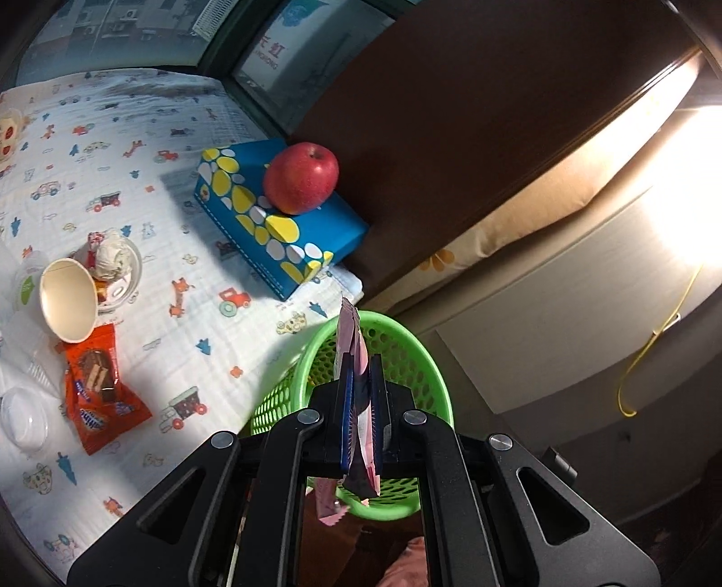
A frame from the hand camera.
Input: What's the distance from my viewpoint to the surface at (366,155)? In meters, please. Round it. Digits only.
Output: 0.38
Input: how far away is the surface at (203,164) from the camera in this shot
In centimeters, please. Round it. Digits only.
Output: 29
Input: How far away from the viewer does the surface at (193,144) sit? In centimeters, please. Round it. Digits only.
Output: 38
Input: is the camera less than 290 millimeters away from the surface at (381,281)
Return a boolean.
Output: false
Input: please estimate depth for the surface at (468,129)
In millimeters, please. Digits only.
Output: 303
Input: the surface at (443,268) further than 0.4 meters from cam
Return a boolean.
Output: true
